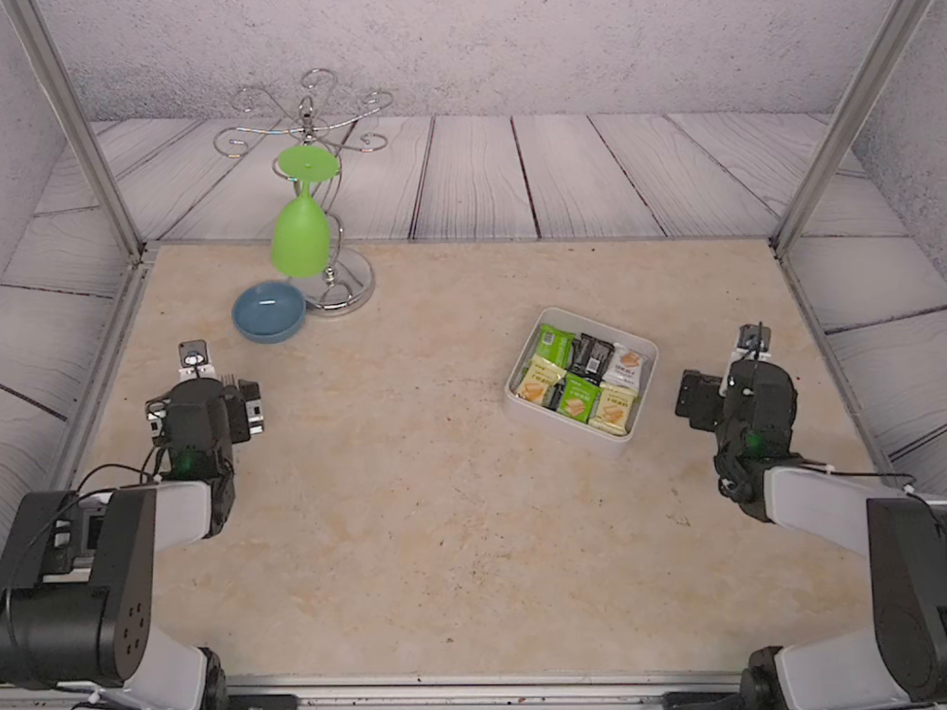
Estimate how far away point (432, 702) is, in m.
0.778
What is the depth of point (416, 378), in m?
1.053
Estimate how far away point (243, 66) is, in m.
1.017
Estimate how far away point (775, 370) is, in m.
0.752
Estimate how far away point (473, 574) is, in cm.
86.3
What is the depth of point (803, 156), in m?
1.140
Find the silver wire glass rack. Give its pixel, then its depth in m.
(340, 289), 1.186 m
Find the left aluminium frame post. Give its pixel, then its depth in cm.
(59, 80), 99.9 cm
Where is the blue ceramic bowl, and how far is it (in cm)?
(268, 311), 111.6 cm
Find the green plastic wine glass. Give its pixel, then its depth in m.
(300, 241), 0.932 m
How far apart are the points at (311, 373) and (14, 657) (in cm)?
64.5
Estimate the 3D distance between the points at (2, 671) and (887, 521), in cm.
59.8
